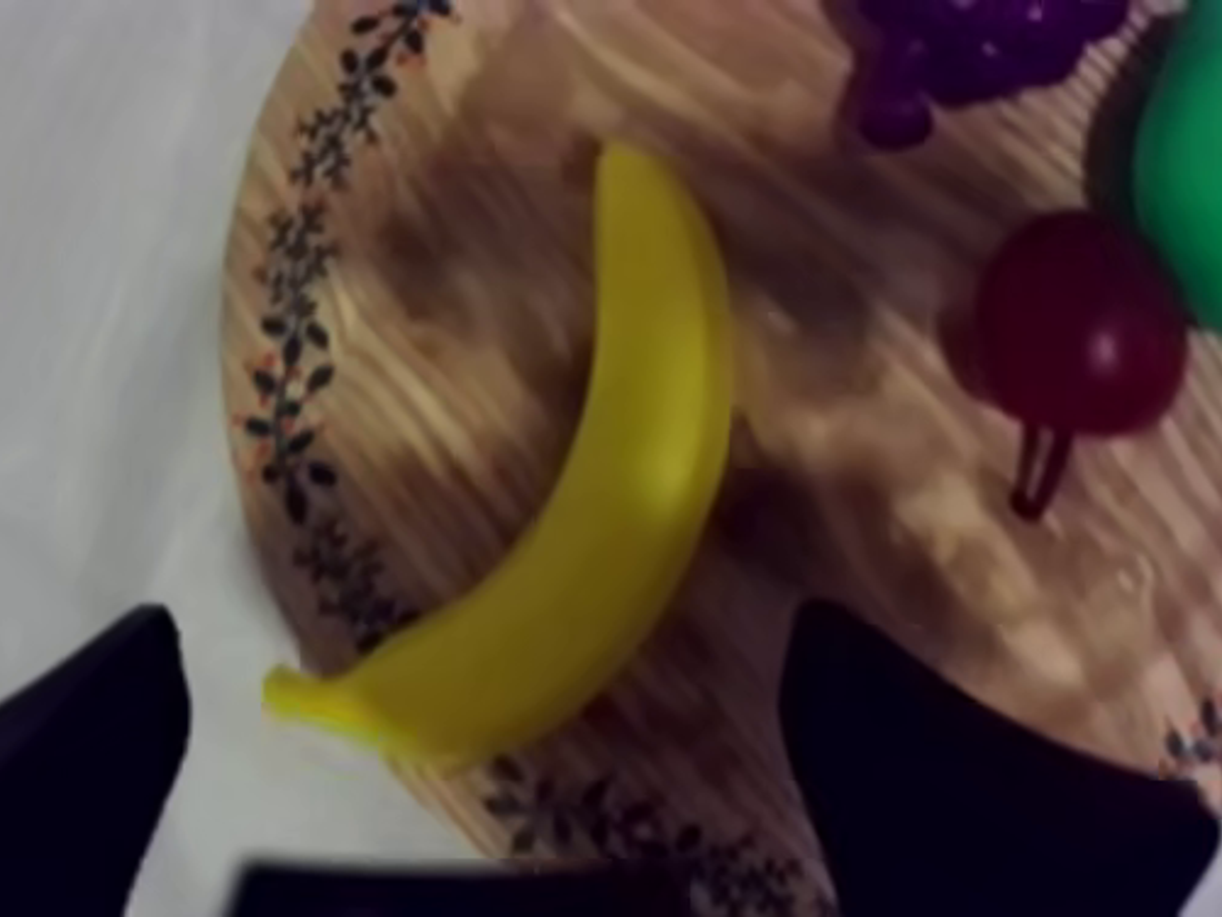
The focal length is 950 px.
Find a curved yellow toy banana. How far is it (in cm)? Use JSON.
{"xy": [481, 679], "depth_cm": 18.8}
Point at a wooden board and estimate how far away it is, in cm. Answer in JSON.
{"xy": [1118, 618], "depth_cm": 18.6}
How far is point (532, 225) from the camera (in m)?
0.22
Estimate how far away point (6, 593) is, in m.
0.26
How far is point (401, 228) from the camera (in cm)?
22.1
